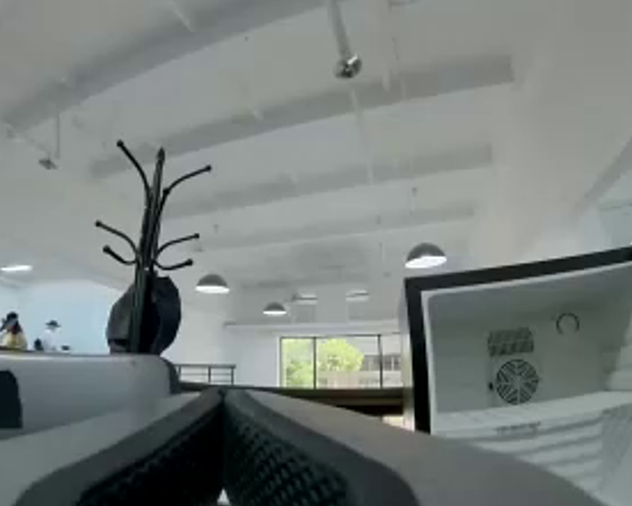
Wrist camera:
Operator: Check whether the distance from the camera to the dark coat rack at pixel (152, 241) is below 1.7 m. Answer yes or no.
Robot: Yes
Operator: Let me know the depth of pixel (166, 62). Use a full sentence.
Robot: Pixel (166, 62) has a depth from the camera of 2.89 m.
Operator: How far apart, point to point, are pixel (10, 369) and the dark coat rack at pixel (152, 241)? Use a full sentence.
Robot: The straight-line distance between pixel (10, 369) and the dark coat rack at pixel (152, 241) is 1.09 m.
Operator: what depth is pixel (10, 369) at
Use a full sentence.
Robot: From the lens, pixel (10, 369) is about 0.09 m away.
Operator: For this image, determine the depth of pixel (488, 172). Use a full sentence.
Robot: The distance from the camera to pixel (488, 172) is 5.23 m.
Operator: I'd like the distance from the camera to pixel (152, 88). Use a full sentence.
Robot: The distance between the lens and pixel (152, 88) is 3.27 m.
Operator: which is nearer, pixel (411, 287) or pixel (246, 246)
Use a full sentence.
Robot: In the depth comparison of pixel (411, 287) and pixel (246, 246), the closer one is pixel (411, 287).
Operator: What's the straight distance from pixel (246, 246) over to pixel (166, 62)? Use a full sentence.
Robot: The vector from pixel (246, 246) to pixel (166, 62) has a length of 3.95 m.
